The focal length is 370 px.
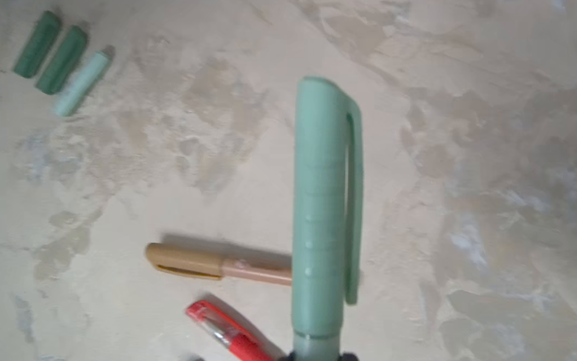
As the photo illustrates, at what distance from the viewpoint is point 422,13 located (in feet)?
0.714

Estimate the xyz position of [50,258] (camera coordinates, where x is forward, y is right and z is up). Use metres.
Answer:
(0.298, -0.180, -0.055)

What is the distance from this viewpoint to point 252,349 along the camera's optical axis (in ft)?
0.708

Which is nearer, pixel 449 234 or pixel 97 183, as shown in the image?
pixel 449 234

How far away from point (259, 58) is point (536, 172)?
0.181m

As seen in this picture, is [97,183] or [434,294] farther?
[97,183]

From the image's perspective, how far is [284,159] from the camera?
237mm

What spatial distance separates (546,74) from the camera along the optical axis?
7.33 inches

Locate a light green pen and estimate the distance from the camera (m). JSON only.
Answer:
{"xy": [322, 199], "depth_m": 0.086}

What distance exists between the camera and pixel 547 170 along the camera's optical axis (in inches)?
7.06

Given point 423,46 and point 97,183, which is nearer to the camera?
point 423,46

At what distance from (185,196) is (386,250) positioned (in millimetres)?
139

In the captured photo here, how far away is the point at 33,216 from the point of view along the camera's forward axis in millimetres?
313

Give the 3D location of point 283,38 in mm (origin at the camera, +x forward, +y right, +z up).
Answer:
(252, -3, 91)

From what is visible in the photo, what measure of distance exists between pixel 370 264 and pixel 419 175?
0.054 m

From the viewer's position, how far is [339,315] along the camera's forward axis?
0.089 metres

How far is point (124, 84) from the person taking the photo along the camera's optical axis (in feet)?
0.985

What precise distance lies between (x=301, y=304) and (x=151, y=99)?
24.1 cm
